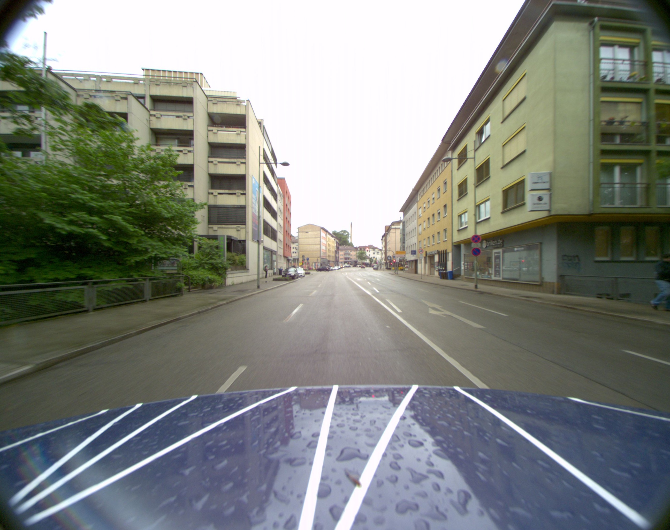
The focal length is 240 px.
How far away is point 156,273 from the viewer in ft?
34.4

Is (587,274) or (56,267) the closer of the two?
(56,267)

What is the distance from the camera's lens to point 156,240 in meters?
10.9

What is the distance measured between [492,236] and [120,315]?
21003mm

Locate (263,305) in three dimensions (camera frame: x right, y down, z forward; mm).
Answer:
(-3195, 1653, 10274)

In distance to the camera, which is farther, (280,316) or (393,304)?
(393,304)

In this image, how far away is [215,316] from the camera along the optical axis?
324 inches

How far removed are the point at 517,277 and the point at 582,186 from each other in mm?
5975

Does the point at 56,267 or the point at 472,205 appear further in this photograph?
the point at 472,205

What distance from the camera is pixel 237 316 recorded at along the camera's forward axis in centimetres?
815

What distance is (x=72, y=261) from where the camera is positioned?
9.51 metres

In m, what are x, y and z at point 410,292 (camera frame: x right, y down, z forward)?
(4.62, 1.54, 14.70)

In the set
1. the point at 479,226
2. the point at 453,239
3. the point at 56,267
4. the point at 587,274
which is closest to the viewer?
the point at 56,267

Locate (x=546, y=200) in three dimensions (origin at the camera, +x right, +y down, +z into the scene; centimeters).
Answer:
(973, -308, 1089)

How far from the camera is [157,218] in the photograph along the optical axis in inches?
411

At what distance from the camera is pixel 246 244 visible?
23.3 m

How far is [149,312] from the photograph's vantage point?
27.0 feet

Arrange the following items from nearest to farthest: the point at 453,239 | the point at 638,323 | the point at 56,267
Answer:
the point at 638,323
the point at 56,267
the point at 453,239

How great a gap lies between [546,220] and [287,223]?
1664 inches

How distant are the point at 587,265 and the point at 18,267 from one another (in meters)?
24.6

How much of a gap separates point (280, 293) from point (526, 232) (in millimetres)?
15493

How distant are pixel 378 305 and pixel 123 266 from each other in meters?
10.8

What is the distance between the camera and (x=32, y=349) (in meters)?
4.60
